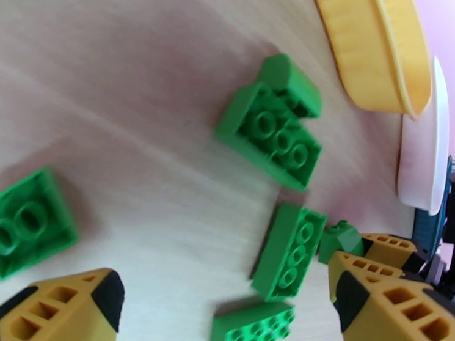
Q: Suppose someone rolled the green brick at (287, 255) directly at the green lego at (28, 225). Would it head toward the left or right of the photo?
A: left
Q: Is it correct to say that the green brick at (287, 255) sits farther from the camera than the green lego at (28, 225)?
A: yes
Q: If the camera were focused on the green brick at (287, 255), would switching to the green lego at (28, 225) mean focusing nearer?
A: yes
Q: Which side edge of the frame is the green lego at (28, 225) farthest from: right or left?
A: right
